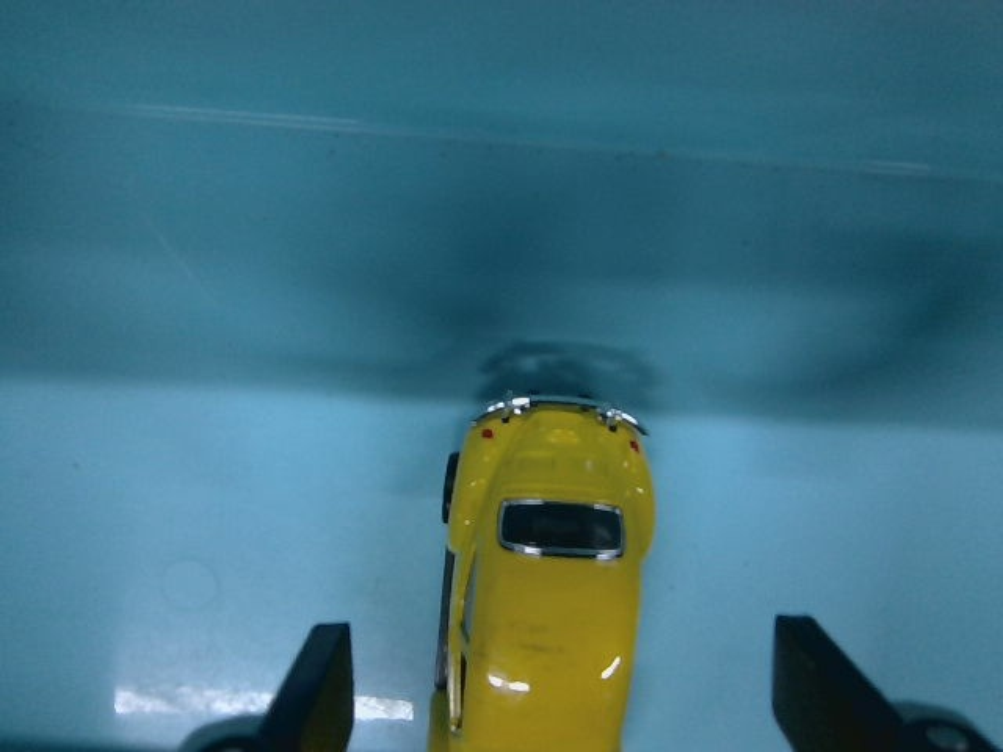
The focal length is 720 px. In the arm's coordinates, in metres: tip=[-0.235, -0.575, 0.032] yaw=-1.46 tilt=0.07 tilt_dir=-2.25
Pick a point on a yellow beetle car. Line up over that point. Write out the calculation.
Yellow beetle car: at (541, 611)
Where the gripper would land: (560, 643)
Error right in the picture ~ -0.005 m
Error up in the picture ~ 0.017 m
Picture right, in the arm's axes = (cos(yaw), sin(yaw)) = (cos(-1.46), sin(-1.46)) = (0.111, -0.994)
Picture up, in the arm's axes = (-sin(yaw), cos(yaw)) = (0.994, 0.111)
Move = error right * picture right + error up * picture up = -0.005 * (0.111, -0.994) + 0.017 * (0.994, 0.111) = (0.016, 0.007) m
New position = tip + move = (-0.235, -0.575) + (0.016, 0.007) = (-0.219, -0.568) m
Distance to move = sqrt(0.016**2 + 0.007**2) = 0.017 m
Lined up to begin with (within 0.02 m)? 0.017 < 0.02, so yes
